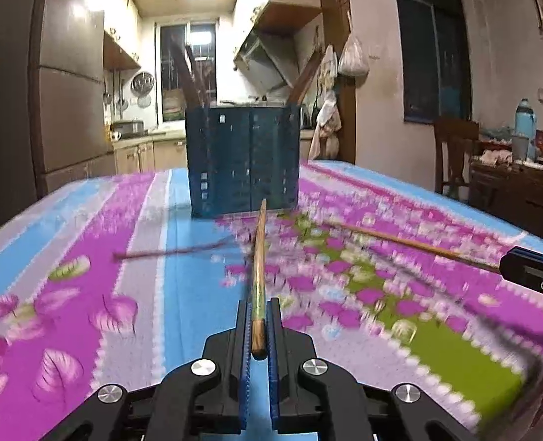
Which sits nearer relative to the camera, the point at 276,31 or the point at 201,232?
the point at 201,232

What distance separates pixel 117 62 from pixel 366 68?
2.494 metres

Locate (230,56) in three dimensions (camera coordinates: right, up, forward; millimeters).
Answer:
(-469, 1991, 3272)

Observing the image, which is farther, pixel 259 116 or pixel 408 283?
pixel 259 116

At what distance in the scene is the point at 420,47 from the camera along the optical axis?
1626 mm

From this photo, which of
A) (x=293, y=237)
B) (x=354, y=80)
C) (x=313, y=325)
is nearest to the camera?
(x=313, y=325)

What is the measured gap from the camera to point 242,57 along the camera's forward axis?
2.820 m

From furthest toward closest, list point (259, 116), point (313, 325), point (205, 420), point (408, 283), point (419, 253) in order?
point (259, 116)
point (419, 253)
point (408, 283)
point (313, 325)
point (205, 420)

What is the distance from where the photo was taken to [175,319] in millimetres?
181

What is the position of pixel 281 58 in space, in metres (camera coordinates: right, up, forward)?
(0.090, 1.307, 2.210)

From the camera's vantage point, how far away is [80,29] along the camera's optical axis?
82.7 cm

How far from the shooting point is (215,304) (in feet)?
0.654

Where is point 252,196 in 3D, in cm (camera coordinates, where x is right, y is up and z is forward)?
(-2.4, 3.0, 37.8)

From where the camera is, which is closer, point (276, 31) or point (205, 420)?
point (205, 420)

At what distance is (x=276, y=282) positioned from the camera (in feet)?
0.748

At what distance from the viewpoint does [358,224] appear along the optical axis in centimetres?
35.2

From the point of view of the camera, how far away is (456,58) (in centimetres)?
175.2

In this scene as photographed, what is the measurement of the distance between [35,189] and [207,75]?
10.370ft

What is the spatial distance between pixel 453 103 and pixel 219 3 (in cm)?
262.4

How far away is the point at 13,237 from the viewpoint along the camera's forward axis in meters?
0.308

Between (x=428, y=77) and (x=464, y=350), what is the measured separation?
212.0 centimetres

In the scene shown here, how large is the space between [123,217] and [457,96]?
2.372m

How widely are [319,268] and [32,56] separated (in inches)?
39.68
